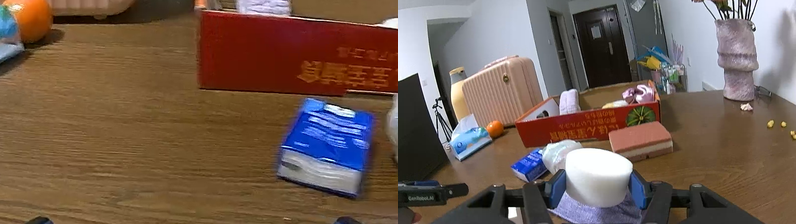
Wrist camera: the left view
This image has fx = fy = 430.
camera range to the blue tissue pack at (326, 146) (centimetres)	25.5
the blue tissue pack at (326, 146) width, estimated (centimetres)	5.4
